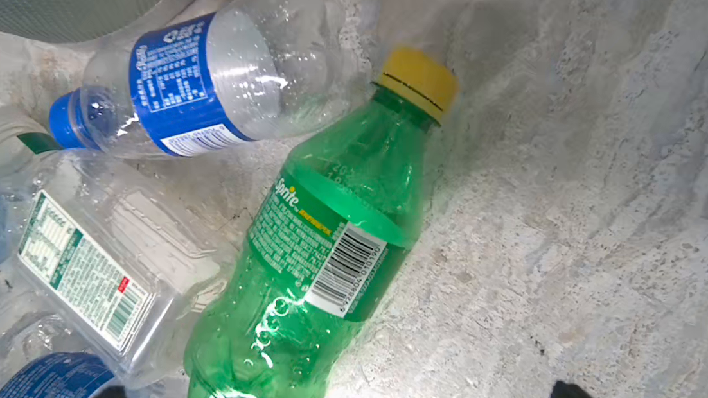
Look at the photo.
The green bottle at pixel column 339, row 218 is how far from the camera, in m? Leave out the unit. 0.152
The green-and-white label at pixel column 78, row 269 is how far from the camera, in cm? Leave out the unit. 18.2
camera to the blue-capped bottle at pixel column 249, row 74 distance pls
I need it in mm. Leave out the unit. 165
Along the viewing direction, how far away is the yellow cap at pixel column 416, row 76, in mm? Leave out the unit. 163
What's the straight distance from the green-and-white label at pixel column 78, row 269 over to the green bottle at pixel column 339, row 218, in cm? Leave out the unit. 11.6
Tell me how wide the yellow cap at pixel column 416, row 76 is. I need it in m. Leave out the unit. 0.018
